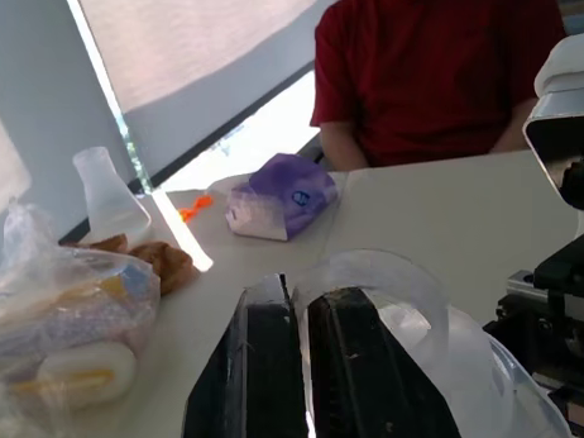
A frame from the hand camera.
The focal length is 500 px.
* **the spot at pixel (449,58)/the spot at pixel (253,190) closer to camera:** spot at pixel (253,190)
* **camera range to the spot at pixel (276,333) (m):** 0.072
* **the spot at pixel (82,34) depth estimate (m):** 0.978
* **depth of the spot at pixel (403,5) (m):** 1.007
